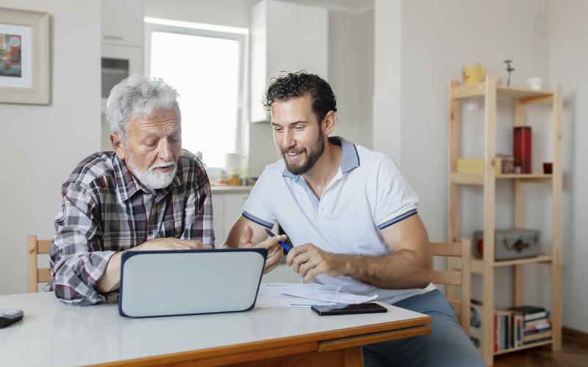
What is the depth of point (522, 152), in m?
3.74
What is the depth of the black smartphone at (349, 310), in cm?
133.6
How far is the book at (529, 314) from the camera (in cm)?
370.5
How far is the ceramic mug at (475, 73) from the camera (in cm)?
342.0
